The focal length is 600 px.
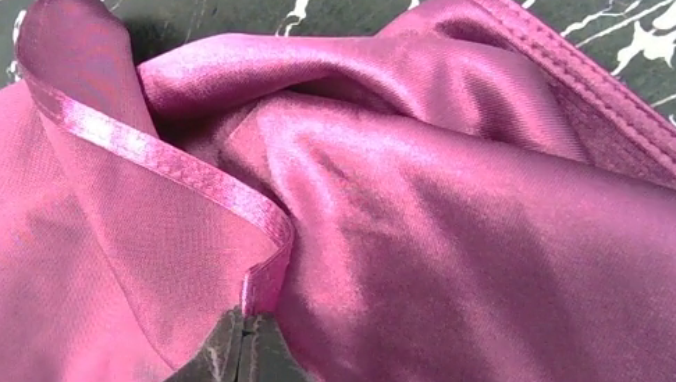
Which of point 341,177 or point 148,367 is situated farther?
point 148,367

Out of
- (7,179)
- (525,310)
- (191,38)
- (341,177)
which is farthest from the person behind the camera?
(191,38)

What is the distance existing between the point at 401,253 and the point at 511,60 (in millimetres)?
51

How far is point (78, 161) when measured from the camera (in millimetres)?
149

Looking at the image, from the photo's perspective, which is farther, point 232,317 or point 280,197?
point 280,197

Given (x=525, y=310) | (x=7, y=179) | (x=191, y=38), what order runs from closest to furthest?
1. (x=525, y=310)
2. (x=7, y=179)
3. (x=191, y=38)

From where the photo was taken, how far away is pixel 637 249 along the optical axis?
117 mm

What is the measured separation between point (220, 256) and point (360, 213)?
0.122 feet

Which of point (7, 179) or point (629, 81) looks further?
point (7, 179)

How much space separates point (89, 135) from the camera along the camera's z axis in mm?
146

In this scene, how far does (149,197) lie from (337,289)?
0.052 metres

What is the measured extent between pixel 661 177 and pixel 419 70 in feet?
0.201

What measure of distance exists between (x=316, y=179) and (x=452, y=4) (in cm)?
5.9

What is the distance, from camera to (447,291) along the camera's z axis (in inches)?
5.41

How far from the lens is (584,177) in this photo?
12.4 centimetres

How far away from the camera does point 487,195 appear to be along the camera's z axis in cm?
13.1

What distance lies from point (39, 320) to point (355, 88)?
126 millimetres

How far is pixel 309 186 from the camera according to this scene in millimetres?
154

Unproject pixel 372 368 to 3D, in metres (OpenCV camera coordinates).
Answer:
(0.008, 0.044, 0.147)

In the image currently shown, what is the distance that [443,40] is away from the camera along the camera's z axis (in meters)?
0.153

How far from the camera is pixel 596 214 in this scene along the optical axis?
120 mm

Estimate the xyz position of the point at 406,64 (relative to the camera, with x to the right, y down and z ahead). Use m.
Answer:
(0.016, -0.030, 0.149)

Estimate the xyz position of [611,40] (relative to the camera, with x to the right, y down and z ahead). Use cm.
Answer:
(6.7, -3.6, 16.0)
